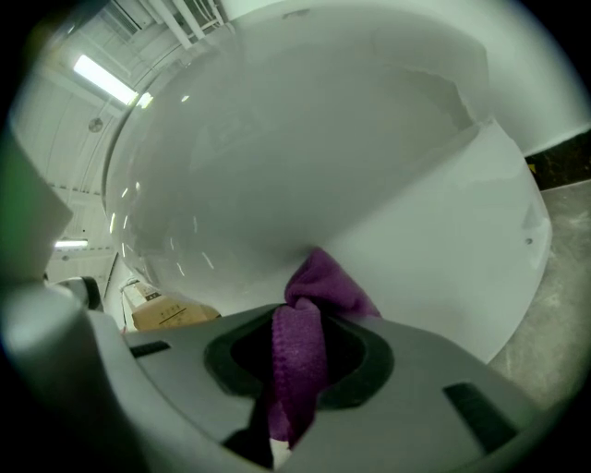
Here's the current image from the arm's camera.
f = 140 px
> Estimate depth: the spot at pixel (244, 321). (in cm)
6.7
> If I drew a straight line from the spot at pixel (238, 321) to the spot at pixel (288, 343), how long would it be? (in cm)
3.1
> Where along the depth axis is the spot at pixel (247, 320), counting from the camera? (in cm)
7.0
> How far from the camera would you say the spot at pixel (295, 357) is? (in cm)
6.0
> From the camera, how far is the spot at pixel (291, 341)? (in cm)
6.6
> depth from camera for the spot at pixel (320, 347)
(in cm)
6.7
> Estimate the distance from the camera to the spot at pixel (238, 321). (in cm)
6.8
> For this image, is the spot at pixel (288, 343) less than 4 centimetres away from the camera? Answer yes or no.
no
